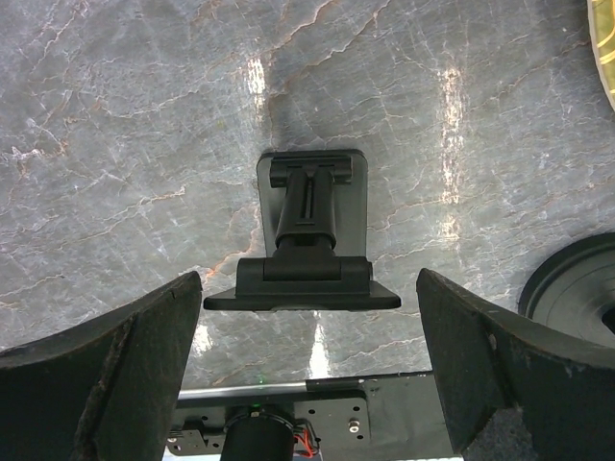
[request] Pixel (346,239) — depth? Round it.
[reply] 10 inches.
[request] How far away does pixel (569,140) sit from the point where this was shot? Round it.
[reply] 9 inches.
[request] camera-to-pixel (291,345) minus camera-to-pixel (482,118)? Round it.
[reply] 3 inches.
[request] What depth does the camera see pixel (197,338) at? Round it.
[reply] 12 inches.
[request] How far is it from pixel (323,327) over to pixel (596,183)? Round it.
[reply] 9 inches.
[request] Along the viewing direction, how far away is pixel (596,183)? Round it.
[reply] 10 inches.
